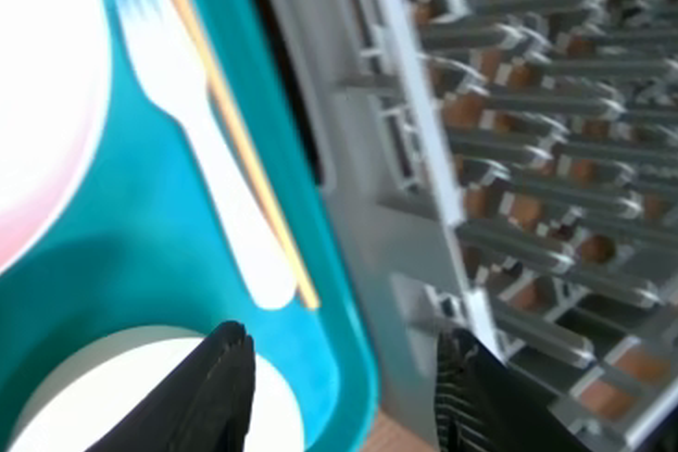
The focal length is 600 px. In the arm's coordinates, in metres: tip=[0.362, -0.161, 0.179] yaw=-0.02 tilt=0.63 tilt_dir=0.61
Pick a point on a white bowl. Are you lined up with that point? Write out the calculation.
White bowl: pixel (106, 406)
Where the gripper would land if lowered vertically: (119, 178)
Error right in the picture: about -0.014 m
Error up in the picture: about -0.075 m
Picture right, in the arm's axes = (cos(yaw), sin(yaw)) = (cos(-0.02), sin(-0.02)) = (1.000, -0.020)
Picture up, in the arm's axes = (-sin(yaw), cos(yaw)) = (0.020, 1.000)
Move = error right * picture right + error up * picture up = -0.014 * (1.000, -0.020) + (-0.075) * (0.020, 1.000) = (-0.015, -0.075) m
Target = tip + move = (0.362, -0.161) + (-0.015, -0.075) = (0.347, -0.236) m
Length of the move = sqrt((-0.015)^2 + (-0.075)^2) = 0.076 m
Lined up (within 0.02 m)? 0.076 >= 0.02, so no
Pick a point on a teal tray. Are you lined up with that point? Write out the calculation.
Teal tray: pixel (106, 258)
Where the gripper would land if lowered vertically: (119, 178)
Error right in the picture: about -0.006 m
Error up in the picture: about -0.034 m
Picture right, in the arm's axes = (cos(yaw), sin(yaw)) = (cos(-0.02), sin(-0.02)) = (1.000, -0.020)
Picture up, in the arm's axes = (-sin(yaw), cos(yaw)) = (0.020, 1.000)
Move = error right * picture right + error up * picture up = -0.006 * (1.000, -0.020) + (-0.034) * (0.020, 1.000) = (-0.007, -0.034) m
Target = tip + move = (0.362, -0.161) + (-0.007, -0.034) = (0.355, -0.195) m
Length of the move = sqrt((-0.007)^2 + (-0.034)^2) = 0.035 m
Lined up (within 0.02 m)? 0.035 >= 0.02, so no
